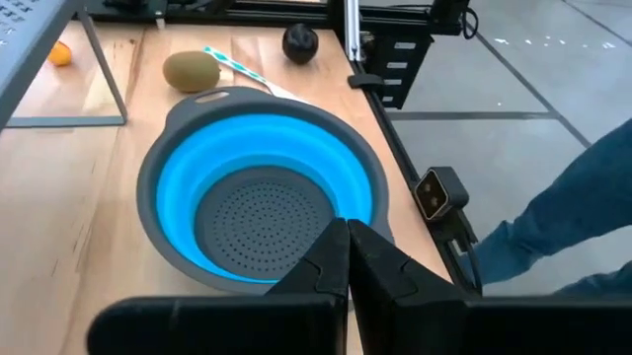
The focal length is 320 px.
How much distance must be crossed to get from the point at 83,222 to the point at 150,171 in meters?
0.115

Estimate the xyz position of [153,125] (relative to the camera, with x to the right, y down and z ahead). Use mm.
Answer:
(-204, -68, 392)

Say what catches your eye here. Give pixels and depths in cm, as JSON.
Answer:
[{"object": "bowl", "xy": [263, 187], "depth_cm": 34.9}]

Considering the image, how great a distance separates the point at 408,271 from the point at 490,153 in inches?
74.20

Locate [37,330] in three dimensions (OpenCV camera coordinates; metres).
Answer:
(-0.214, 0.114, 0.241)

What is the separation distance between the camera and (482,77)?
2212 millimetres

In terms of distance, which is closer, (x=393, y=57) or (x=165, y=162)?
(x=165, y=162)

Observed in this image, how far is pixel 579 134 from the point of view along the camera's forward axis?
1945 millimetres

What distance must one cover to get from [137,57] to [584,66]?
3.263 meters

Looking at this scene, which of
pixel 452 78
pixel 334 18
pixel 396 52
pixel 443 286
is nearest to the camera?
pixel 443 286

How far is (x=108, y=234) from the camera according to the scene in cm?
29.6

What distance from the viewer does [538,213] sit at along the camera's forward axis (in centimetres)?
88.8

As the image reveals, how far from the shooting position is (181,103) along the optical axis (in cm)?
30.1

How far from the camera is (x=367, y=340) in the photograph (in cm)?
7.9

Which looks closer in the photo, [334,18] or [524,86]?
[334,18]

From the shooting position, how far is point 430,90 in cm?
201.8

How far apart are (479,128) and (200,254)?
6.274 ft

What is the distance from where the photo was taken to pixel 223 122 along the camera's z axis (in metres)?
0.316
